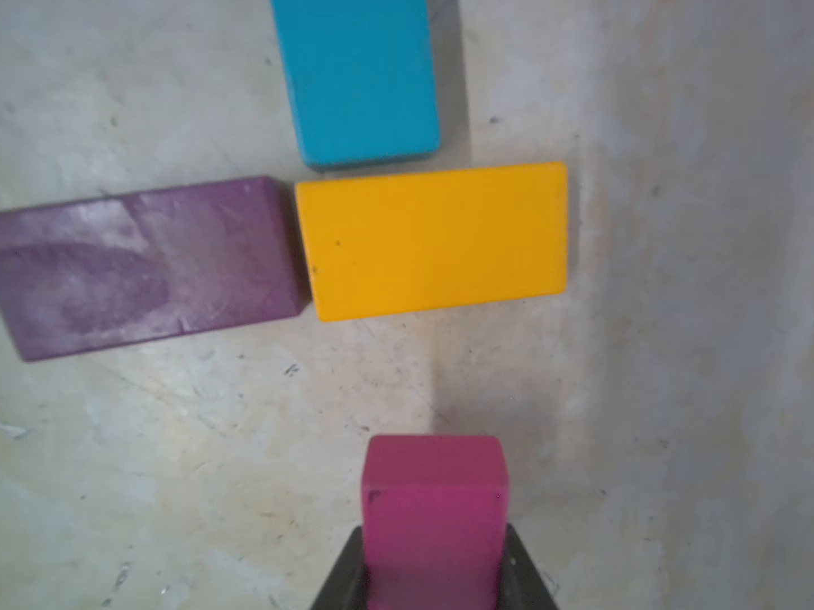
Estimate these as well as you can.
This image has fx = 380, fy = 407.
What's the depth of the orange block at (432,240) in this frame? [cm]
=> About 8.7 centimeters.
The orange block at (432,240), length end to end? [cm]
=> About 6.2 centimeters.
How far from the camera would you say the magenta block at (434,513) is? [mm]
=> About 73 millimeters.
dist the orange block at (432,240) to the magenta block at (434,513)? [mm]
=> About 53 millimeters.
